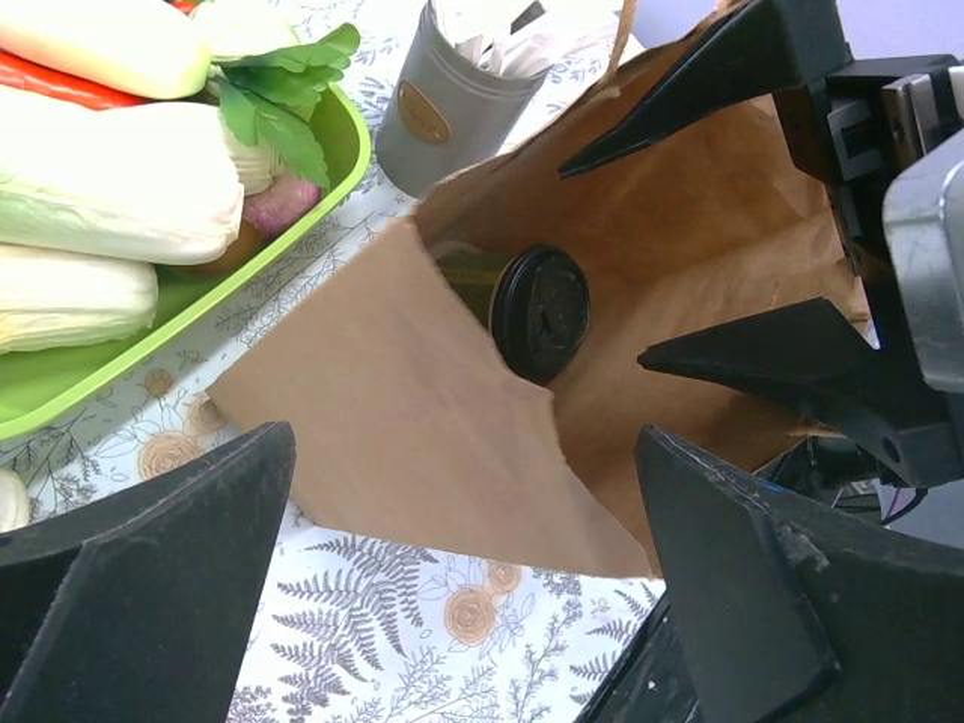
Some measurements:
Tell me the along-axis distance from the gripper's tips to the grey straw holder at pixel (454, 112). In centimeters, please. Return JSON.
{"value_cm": 35.1}
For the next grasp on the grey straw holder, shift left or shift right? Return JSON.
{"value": "left"}
